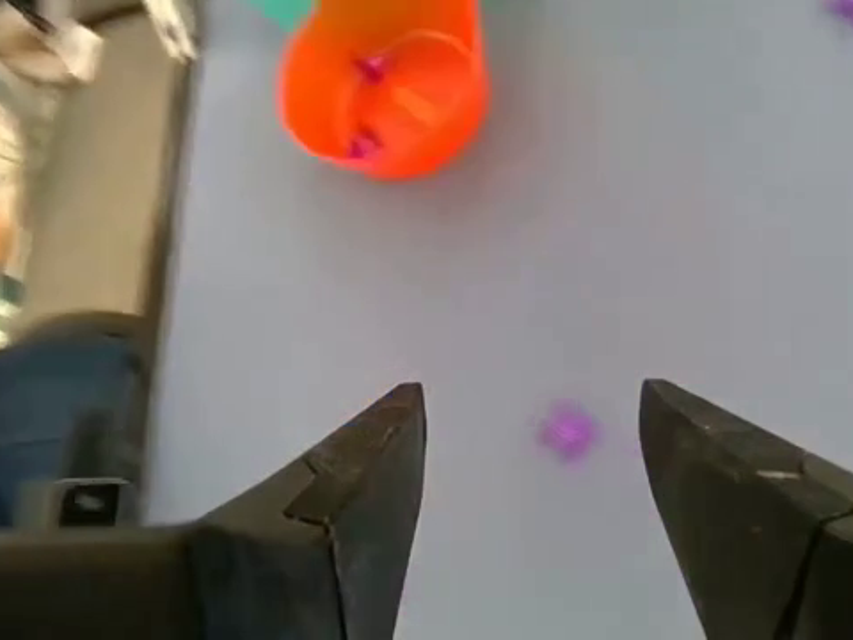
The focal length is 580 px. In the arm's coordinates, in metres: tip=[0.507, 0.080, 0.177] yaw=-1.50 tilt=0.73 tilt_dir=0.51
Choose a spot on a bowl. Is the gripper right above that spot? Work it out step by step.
Bowl: at (384, 80)
Spot straight below the gripper: (630, 460)
Error right in the image ≈ -0.126 m
Error up in the image ≈ 0.225 m
Image right, in the arm's axes = (cos(yaw), sin(yaw)) = (cos(-1.50), sin(-1.50)) = (0.071, -0.997)
Image up, in the arm's axes = (-sin(yaw), cos(yaw)) = (0.997, 0.071)
Move = error right × image right + error up × image up = -0.126 × (0.071, -0.997) + 0.225 × (0.997, 0.071) = (0.215, 0.142) m
Goal = tip + move = (0.507, 0.080) + (0.215, 0.142) = (0.722, 0.222) m
Distance to move = √(0.215² + 0.142²) = 0.258 m
Lined up (within 0.02 m)? 0.258 ≥ 0.02, so no
